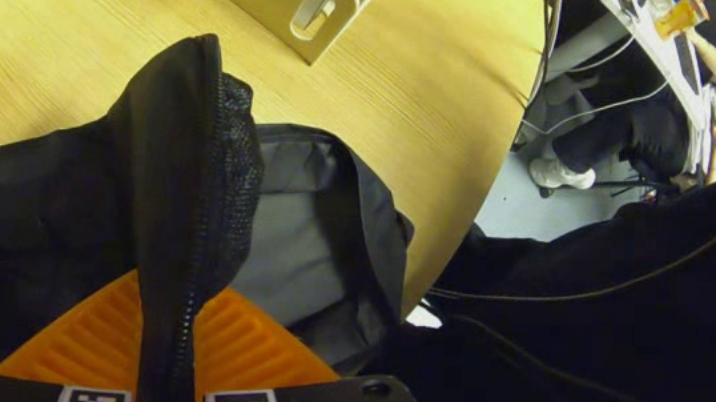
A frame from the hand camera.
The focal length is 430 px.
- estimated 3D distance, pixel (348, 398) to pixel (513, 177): 1.54 m.
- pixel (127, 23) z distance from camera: 0.34 m.
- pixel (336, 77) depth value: 0.45 m.
